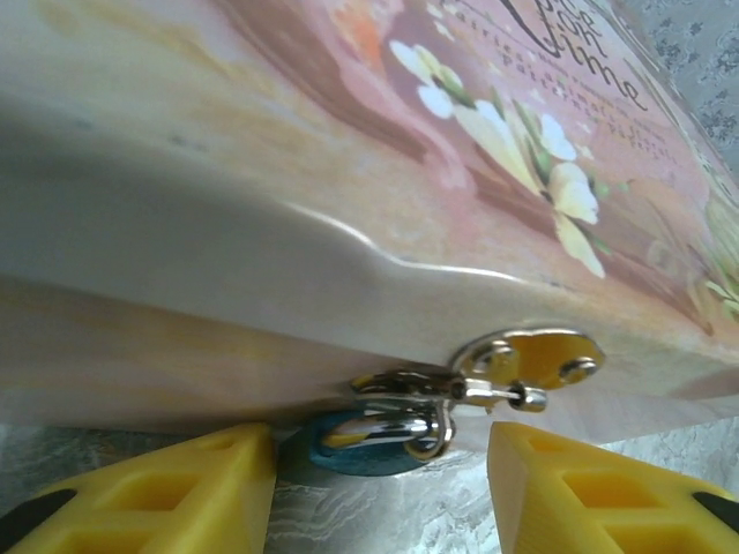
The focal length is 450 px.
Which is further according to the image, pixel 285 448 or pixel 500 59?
pixel 285 448

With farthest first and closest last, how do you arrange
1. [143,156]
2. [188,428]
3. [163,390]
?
1. [188,428]
2. [163,390]
3. [143,156]

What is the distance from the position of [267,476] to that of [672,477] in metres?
0.069

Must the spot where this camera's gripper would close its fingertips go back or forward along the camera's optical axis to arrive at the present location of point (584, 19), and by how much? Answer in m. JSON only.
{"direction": "forward", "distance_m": 0.028}

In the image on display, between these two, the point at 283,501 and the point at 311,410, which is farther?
the point at 283,501

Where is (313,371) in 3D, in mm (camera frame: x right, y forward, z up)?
(-8, 62, -13)

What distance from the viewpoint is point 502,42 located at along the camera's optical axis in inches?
2.91

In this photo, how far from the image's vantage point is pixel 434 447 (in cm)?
7.1

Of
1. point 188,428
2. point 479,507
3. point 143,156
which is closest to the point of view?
point 143,156

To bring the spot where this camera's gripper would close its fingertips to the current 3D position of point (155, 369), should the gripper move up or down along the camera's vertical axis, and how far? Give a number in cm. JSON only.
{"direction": "up", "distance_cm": 2.3}

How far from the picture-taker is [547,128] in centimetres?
6.7

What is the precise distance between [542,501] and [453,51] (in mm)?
64

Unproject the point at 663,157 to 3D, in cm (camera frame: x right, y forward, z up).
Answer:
(6.2, 9.7, 2.6)

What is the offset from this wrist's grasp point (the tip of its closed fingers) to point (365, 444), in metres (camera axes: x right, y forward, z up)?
(-0.003, -0.017, 0.007)

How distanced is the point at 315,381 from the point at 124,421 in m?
0.041

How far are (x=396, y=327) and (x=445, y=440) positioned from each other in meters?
0.033

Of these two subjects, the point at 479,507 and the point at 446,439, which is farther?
the point at 479,507

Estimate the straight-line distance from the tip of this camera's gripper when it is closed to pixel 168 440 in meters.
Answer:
0.045

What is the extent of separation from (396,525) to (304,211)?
11.0cm

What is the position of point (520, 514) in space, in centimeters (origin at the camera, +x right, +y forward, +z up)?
(2.4, 7.4, -3.9)

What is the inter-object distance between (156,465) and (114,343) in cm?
3.2

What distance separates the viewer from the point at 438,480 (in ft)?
0.428

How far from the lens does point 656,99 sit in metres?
0.125

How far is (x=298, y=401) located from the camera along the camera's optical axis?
0.249ft

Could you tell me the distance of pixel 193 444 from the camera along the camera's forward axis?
0.078m

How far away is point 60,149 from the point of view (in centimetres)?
2.7

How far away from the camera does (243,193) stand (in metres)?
0.030
